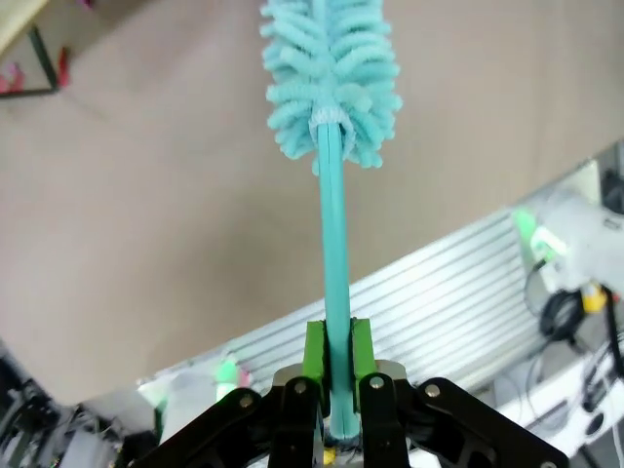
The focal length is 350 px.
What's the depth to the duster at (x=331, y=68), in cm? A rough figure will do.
14 centimetres
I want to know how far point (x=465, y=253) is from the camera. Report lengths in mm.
614 millimetres
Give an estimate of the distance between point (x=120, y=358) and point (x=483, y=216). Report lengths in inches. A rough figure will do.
22 inches
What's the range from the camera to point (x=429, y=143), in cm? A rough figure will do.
39 centimetres
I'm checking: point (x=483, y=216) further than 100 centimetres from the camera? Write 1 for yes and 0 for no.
0
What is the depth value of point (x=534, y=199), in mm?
585 millimetres
